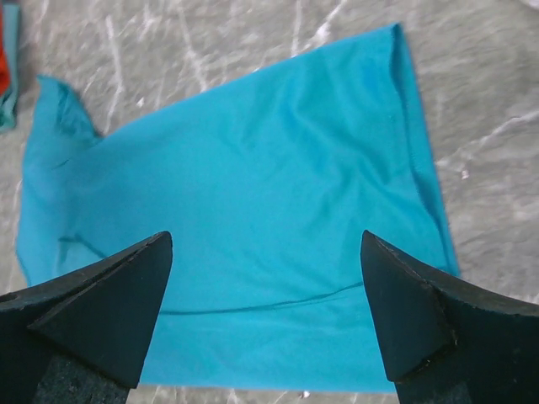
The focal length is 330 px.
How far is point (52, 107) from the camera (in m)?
0.466
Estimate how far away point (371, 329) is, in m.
0.308
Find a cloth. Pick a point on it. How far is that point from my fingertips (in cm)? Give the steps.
Where the fingertips would meet: pixel (264, 241), depth ≈ 14.9 cm
Cloth: pixel (266, 172), depth ≈ 34.5 cm
Forward = object depth - fingertip depth = 34.5 - 14.9 = 19.6 cm
Right of the fingertips ≈ -0.5 cm
Down from the fingertips ≈ -4.7 cm
Total distance = sqrt(forward^2 + right^2 + down^2) = sqrt(19.6^2 + (-0.5)^2 + (-4.7)^2) = 20.2 cm
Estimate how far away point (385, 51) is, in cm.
29.6
